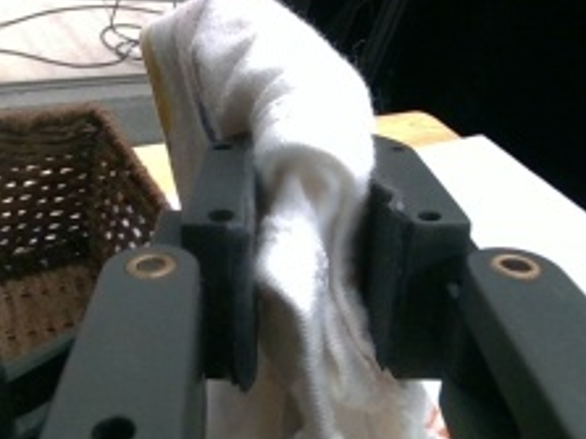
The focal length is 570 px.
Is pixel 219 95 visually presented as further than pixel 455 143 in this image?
No

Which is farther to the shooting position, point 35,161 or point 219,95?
point 35,161

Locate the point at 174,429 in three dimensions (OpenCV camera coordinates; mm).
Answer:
(-11, 19, 52)

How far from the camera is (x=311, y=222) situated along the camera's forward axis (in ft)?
0.32

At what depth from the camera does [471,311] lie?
0.254ft

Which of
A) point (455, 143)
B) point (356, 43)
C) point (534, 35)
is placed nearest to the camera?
point (455, 143)

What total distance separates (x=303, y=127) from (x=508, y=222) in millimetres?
602

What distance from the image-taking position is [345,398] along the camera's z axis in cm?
9.6

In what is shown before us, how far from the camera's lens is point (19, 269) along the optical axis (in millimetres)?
375

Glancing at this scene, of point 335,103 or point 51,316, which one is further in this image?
point 51,316

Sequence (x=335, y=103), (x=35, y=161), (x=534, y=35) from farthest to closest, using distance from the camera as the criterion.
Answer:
(x=534, y=35), (x=35, y=161), (x=335, y=103)

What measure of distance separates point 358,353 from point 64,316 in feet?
1.00

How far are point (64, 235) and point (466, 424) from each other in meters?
0.37

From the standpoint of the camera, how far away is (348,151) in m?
0.10

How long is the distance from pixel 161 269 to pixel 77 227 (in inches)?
13.73

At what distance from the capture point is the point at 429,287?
0.289ft

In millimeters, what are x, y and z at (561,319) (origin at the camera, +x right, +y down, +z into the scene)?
(32, 12, 69)

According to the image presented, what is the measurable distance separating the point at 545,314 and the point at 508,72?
1.49m

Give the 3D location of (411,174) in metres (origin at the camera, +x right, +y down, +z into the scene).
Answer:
(0.020, -0.008, 0.100)

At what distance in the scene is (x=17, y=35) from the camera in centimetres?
198.5

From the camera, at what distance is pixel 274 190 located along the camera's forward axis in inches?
3.94

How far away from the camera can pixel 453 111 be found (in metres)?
1.57

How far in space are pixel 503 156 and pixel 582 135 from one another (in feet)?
1.95
